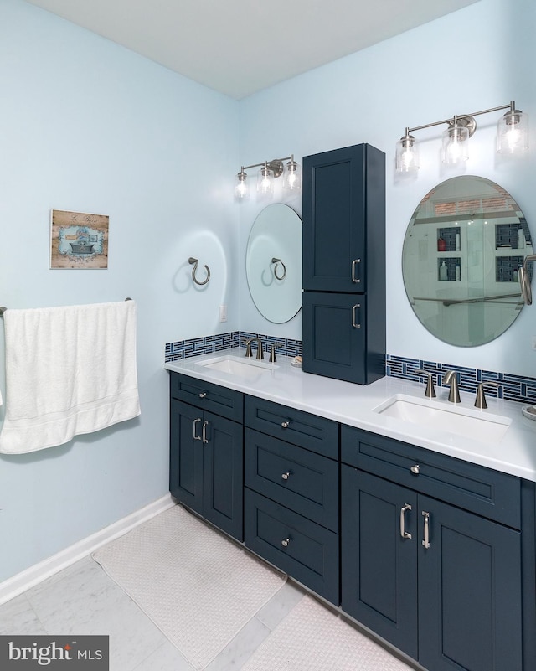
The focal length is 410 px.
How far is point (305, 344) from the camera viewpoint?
2.28 m

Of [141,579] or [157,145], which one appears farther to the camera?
[157,145]

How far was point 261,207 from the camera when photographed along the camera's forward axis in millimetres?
2744

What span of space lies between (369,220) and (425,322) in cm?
58

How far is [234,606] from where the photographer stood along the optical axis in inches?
71.6

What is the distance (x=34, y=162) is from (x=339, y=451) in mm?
1878

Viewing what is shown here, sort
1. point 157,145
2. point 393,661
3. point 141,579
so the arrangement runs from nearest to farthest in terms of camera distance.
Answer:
1. point 393,661
2. point 141,579
3. point 157,145

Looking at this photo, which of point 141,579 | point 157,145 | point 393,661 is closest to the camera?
point 393,661

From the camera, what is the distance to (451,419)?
1743mm

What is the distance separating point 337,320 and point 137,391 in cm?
117

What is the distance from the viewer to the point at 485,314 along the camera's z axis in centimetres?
185

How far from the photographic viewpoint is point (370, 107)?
2152 millimetres

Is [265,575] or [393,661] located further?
[265,575]

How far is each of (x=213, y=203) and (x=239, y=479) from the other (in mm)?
1742

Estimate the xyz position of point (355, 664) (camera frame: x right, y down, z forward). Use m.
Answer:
(0.33, 1.25, 1.54)

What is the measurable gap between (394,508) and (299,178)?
188 centimetres

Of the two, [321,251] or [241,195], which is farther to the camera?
[241,195]

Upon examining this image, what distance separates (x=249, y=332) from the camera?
114 inches

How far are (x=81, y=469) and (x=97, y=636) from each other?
76cm

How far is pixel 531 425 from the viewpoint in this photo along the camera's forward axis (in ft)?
5.03

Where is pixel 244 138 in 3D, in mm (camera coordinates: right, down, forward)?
(-165, -1364, 2816)

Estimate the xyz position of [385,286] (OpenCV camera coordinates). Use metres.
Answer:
(0.63, -0.26, 2.17)

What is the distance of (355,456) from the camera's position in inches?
63.1
